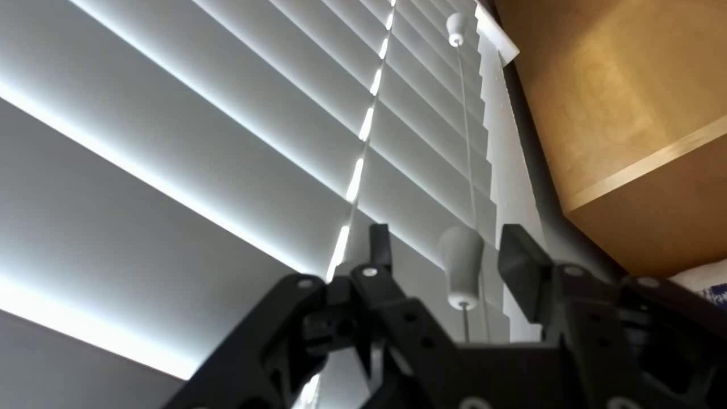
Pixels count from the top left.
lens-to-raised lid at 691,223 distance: not in view
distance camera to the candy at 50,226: not in this picture
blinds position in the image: 228,153
